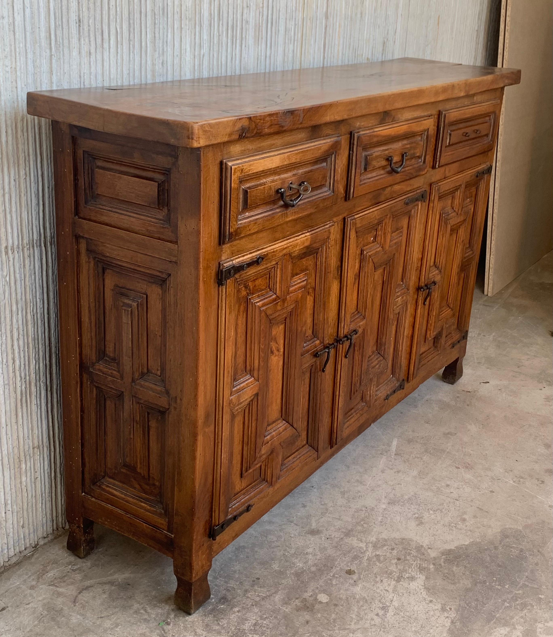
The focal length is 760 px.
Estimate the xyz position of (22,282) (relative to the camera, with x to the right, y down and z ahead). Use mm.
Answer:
(-620, -87, 1857)

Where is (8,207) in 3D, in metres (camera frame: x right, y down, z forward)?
(-0.62, -0.26, 1.77)

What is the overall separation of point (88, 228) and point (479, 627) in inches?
53.4

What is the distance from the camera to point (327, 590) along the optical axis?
78.0 inches

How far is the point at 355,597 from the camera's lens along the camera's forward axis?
77.2 inches

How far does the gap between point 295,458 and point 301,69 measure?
1.23m

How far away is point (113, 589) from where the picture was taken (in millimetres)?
1942

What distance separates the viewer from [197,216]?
1506mm

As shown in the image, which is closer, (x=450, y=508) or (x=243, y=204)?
(x=243, y=204)

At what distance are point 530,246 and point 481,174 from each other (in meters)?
1.89

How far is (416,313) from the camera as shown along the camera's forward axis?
2.60 meters

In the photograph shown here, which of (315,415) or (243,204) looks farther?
(315,415)

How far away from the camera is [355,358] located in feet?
7.52

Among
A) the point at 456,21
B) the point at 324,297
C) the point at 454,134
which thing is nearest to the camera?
the point at 324,297

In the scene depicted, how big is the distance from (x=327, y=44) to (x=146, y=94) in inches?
43.4

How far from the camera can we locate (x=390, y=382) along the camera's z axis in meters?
2.57

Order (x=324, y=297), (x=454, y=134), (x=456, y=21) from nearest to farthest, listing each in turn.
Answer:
(x=324, y=297) < (x=454, y=134) < (x=456, y=21)

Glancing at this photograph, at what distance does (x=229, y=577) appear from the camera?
201cm

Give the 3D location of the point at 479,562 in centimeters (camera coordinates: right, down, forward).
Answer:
(57, 68, 212)

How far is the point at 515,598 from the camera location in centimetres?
199

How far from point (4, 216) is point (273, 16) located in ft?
3.66

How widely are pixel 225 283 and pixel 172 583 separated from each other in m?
0.86

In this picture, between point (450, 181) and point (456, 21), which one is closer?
point (450, 181)
